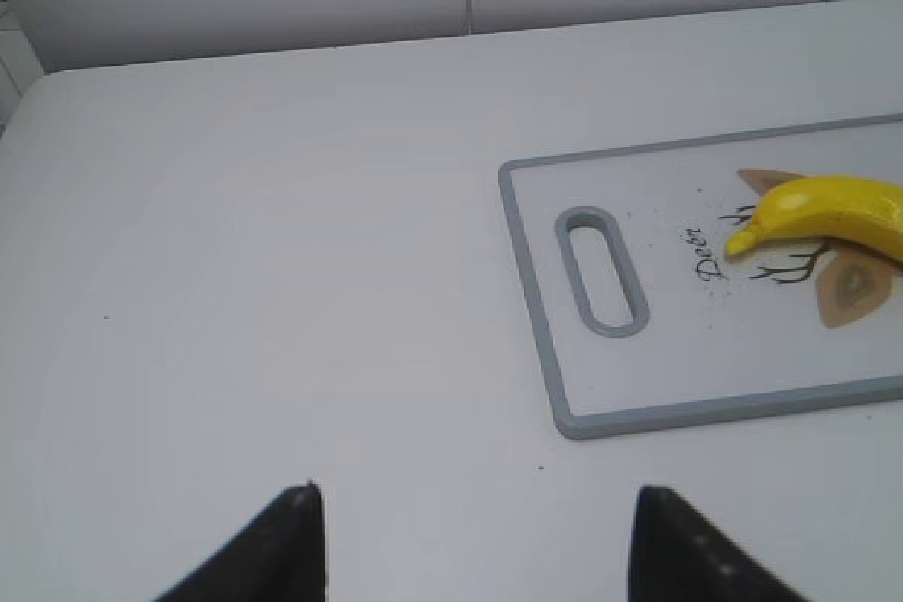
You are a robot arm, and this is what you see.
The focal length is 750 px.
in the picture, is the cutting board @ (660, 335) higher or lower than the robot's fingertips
higher
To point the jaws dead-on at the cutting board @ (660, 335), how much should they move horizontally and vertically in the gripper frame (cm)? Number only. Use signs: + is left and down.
(-10.9, 7.2)
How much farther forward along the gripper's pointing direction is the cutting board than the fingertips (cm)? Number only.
30.2
